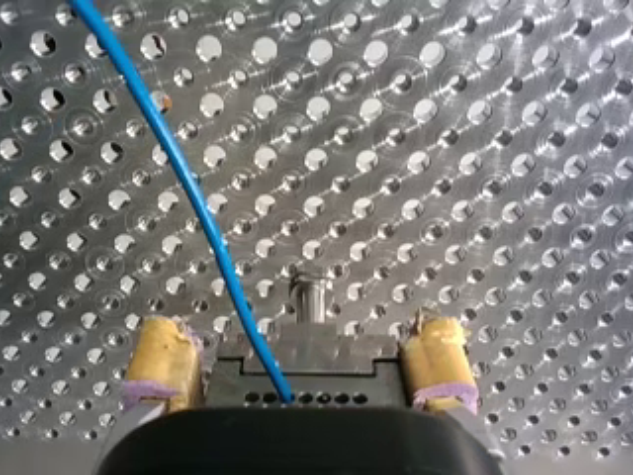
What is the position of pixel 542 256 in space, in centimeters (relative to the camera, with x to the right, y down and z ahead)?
(9.5, 0.8, 25.4)

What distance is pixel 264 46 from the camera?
21.5cm

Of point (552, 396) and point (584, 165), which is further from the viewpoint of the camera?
point (552, 396)

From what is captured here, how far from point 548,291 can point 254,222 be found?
13.0cm

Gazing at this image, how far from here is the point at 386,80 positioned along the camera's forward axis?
221 mm

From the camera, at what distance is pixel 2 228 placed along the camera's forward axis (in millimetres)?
246

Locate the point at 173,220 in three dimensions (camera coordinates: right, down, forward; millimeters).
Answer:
(-59, -7, 245)

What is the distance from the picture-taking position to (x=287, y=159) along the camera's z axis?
23.4 cm

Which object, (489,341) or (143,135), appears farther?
(489,341)

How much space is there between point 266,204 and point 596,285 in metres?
0.145

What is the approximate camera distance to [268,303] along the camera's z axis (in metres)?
0.263

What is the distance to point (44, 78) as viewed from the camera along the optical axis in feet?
0.719

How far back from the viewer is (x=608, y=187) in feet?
0.787

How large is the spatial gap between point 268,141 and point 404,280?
0.276ft

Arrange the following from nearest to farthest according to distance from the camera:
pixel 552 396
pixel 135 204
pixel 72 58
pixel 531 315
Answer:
pixel 72 58
pixel 135 204
pixel 531 315
pixel 552 396

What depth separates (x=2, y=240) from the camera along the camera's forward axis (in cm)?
24.8

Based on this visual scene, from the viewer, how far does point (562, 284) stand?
26.0 centimetres

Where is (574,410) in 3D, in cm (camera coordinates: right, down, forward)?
(12.4, 8.4, 29.1)

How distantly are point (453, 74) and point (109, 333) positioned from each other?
0.605 ft

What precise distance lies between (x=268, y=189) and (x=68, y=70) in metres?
0.086

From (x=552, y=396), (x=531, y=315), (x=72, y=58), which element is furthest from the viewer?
(x=552, y=396)

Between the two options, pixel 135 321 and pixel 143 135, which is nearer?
pixel 143 135

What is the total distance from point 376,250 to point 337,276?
2.1 centimetres
